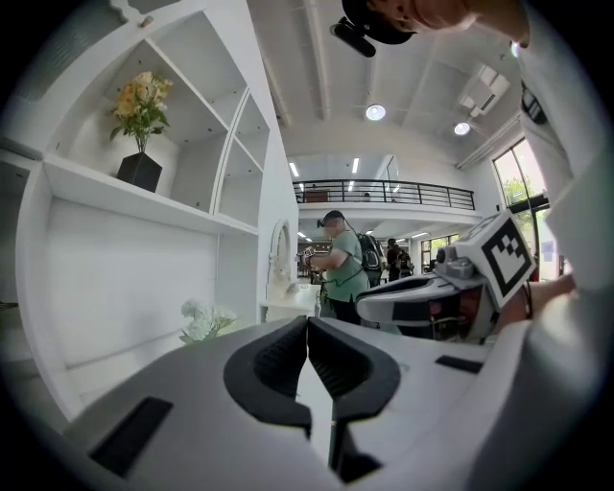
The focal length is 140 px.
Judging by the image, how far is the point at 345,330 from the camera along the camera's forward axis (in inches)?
3.17

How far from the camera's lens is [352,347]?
2.41 inches

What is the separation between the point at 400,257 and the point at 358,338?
2925 millimetres

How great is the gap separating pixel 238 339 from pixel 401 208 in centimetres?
517.0

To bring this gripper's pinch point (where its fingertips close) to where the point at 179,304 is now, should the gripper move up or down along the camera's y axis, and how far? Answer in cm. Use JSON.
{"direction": "down", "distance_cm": 18.6}

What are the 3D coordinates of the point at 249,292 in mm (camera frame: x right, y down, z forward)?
(-269, 224, 643)

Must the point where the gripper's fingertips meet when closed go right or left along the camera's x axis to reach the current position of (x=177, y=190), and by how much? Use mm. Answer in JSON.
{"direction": "left", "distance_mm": 470}

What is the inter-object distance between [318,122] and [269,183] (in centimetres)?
500.9

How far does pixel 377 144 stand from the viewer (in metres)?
4.267

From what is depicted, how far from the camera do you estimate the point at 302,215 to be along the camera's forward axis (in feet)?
14.521

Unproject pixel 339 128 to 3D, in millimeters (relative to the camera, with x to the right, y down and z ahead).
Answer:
(1162, -4204, 4301)

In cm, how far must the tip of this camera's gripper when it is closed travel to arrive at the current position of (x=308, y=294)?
148.9

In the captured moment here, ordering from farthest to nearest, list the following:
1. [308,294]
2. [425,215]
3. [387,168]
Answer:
[387,168] > [425,215] > [308,294]

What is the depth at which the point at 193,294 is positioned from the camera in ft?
1.742

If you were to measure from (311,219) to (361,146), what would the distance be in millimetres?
3231

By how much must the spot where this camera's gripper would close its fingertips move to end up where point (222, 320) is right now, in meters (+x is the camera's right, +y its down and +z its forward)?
(-0.221, 0.136, 0.201)

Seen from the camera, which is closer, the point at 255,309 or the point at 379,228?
the point at 255,309

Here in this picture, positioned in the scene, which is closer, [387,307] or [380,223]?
[387,307]

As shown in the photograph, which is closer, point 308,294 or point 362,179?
point 308,294

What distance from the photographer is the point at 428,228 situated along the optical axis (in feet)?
15.860

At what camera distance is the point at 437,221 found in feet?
12.635

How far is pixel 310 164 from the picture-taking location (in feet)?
16.295

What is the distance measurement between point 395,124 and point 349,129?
6.320 ft

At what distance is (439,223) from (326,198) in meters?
4.227

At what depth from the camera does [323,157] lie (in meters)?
4.843

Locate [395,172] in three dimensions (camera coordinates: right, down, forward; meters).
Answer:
(3.356, -2.789, 4.615)

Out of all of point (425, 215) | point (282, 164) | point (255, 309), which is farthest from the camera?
point (425, 215)
